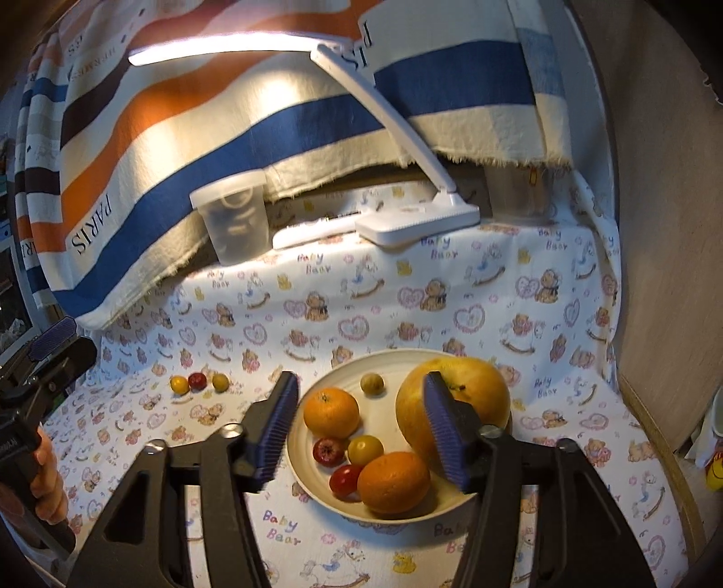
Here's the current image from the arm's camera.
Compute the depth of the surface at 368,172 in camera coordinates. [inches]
14.5

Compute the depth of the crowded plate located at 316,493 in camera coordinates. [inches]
6.6

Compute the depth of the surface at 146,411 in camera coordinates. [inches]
11.5

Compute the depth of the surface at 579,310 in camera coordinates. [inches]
9.9

